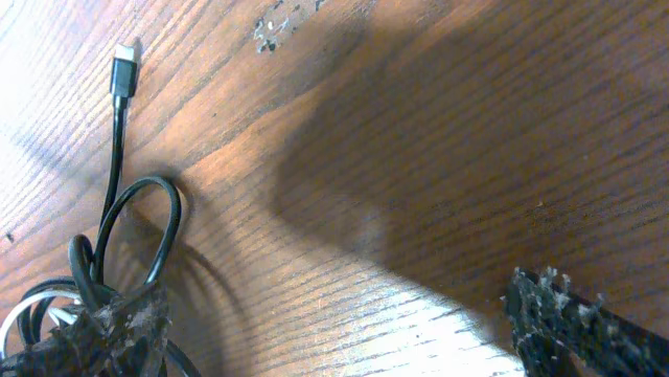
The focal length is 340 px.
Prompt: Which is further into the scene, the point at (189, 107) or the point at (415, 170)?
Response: point at (189, 107)

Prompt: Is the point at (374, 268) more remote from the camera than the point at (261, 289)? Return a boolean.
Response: False

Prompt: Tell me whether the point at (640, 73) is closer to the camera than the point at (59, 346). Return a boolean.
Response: False

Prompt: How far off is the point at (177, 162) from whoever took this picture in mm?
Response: 163

